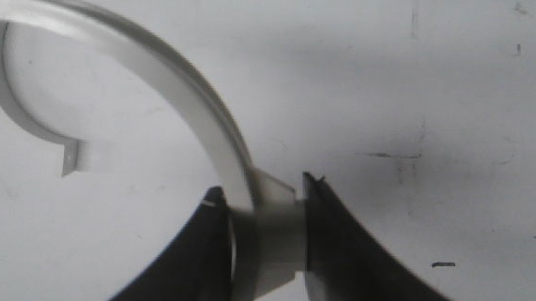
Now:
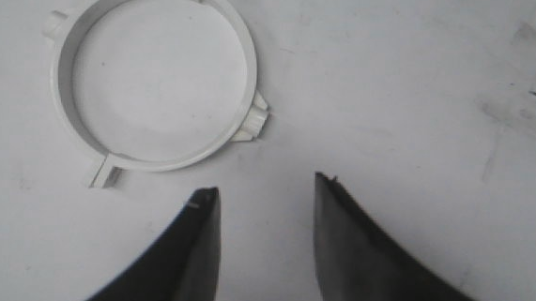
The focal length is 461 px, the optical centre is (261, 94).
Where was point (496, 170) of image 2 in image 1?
[421, 22]
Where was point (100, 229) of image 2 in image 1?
[91, 202]
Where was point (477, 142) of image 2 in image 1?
[397, 3]
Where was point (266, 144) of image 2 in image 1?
hidden
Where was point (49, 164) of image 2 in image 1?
[23, 165]
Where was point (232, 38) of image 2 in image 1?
out of view
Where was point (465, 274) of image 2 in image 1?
[420, 125]
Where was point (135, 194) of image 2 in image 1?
[108, 163]
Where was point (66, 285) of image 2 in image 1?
[82, 256]
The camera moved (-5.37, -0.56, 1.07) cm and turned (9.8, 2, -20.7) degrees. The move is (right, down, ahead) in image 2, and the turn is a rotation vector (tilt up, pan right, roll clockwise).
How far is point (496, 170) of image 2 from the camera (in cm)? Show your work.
In image 1: (421, 22)
Lens distortion: small
With the camera's turn undone = (421, 22) rotated by (-9.8, -2, 20.7) degrees = (404, 157)
Parallax in x = 404 - 496 = -92 px
Pixels from centre = 404 - 261 = 143 px
Depth = (focal length · move right - pixels from centre · move ahead) / parallax = (461 · (-5.37) - 143 · 1.07) / (-92) = (-2475.57 - 153.01) / (-92) = -2628.58 / (-92) = 28.6 cm
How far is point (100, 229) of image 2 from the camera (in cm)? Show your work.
In image 1: (91, 202)
Lens distortion: small
With the camera's turn undone = (91, 202) rotated by (-9.8, -2, 20.7) degrees = (21, 214)
Parallax in x = 21 - 100 = -79 px
Pixels from centre = 21 - 261 = -240 px
Depth = (focal length · move right - pixels from centre · move ahead) / parallax = (461 · (-5.37) - (-240) · 1.07) / (-79) = (-2475.57 - (-256.8)) / (-79) = -2218.77 / (-79) = 28.1 cm
